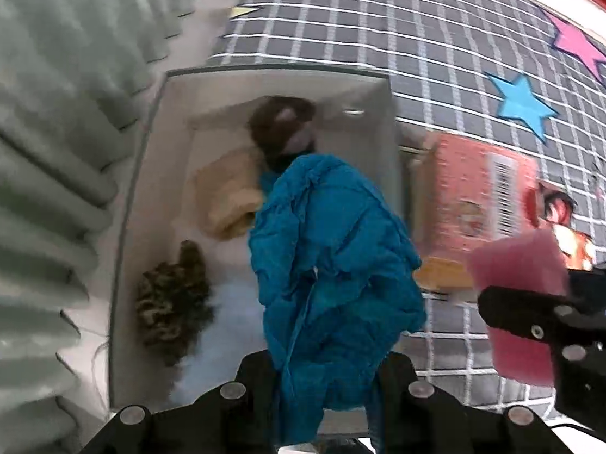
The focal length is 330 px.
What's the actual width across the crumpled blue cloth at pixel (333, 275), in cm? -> 3.9 centimeters.
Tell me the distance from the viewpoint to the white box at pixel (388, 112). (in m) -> 0.266 meters.
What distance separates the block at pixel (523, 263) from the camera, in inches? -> 4.7 inches.
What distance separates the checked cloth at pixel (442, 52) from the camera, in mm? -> 393 millimeters.
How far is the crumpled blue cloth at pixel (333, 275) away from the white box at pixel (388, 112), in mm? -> 225 millimeters.
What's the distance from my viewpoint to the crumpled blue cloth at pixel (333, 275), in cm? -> 8.2 centimeters.
